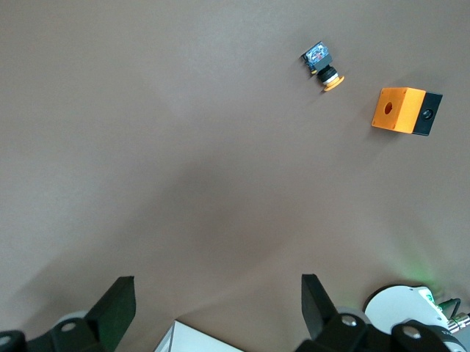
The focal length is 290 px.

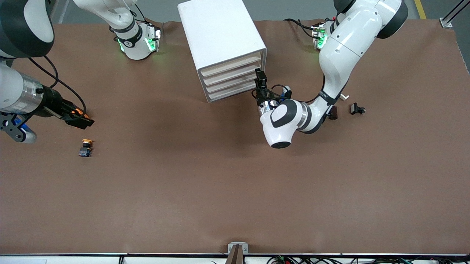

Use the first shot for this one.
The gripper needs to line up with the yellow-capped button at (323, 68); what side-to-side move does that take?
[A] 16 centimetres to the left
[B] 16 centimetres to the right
B
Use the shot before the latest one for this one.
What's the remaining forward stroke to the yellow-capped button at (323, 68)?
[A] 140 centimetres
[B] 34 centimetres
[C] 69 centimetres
B
